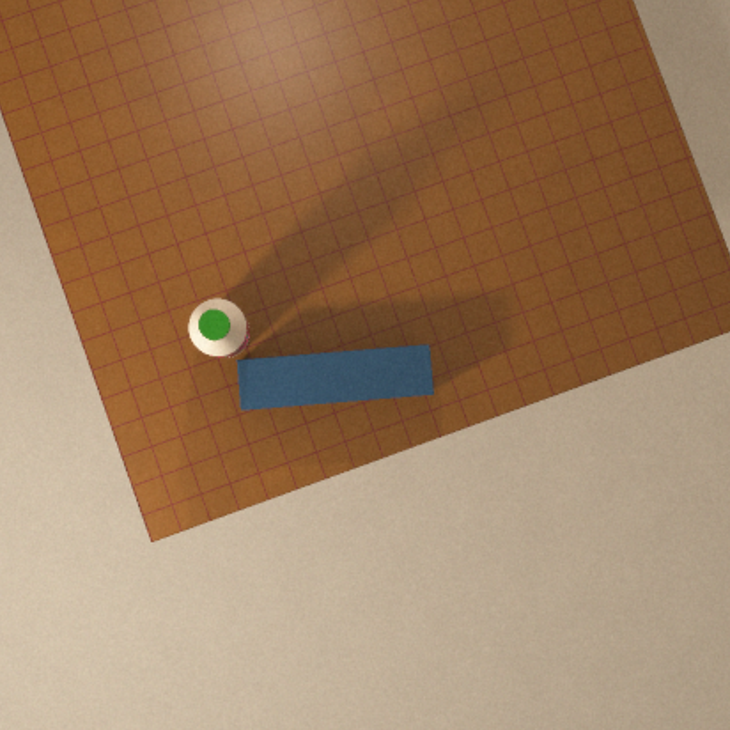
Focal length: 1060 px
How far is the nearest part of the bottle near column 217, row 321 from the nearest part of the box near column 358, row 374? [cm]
About 0.7 cm.
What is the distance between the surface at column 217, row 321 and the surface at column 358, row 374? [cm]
About 19.6 cm.
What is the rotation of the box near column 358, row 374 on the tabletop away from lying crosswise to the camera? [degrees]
About 5 deg.
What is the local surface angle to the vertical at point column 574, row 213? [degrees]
About 90 deg.
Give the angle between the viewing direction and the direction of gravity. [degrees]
About 4 deg.
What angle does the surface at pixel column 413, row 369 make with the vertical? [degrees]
About 90 deg.
